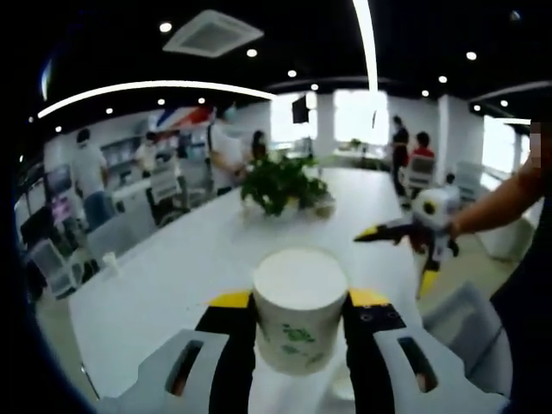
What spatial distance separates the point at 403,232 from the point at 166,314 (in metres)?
0.63

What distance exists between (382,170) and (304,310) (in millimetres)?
3518

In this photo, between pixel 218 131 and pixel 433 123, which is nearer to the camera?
pixel 218 131

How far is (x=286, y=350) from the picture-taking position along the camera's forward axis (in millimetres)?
86

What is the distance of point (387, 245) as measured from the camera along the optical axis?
641 mm

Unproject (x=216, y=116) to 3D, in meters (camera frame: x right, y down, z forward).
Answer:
(-0.656, -0.809, 1.311)

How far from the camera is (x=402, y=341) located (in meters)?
0.05

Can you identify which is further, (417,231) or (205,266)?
(205,266)

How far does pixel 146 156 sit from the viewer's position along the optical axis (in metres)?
2.56

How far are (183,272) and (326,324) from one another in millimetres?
634

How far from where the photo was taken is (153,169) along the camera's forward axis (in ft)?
6.92

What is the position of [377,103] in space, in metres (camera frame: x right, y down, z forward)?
(2.415, -3.138, 4.262)

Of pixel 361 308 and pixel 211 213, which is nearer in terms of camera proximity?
pixel 361 308

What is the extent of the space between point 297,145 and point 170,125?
12.888ft

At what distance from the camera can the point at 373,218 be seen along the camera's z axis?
853 millimetres

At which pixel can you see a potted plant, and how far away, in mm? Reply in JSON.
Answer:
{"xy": [280, 183], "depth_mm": 706}

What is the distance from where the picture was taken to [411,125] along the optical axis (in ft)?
13.18

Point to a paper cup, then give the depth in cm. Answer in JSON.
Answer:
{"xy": [299, 309], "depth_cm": 7.2}

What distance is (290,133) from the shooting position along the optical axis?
18.672ft
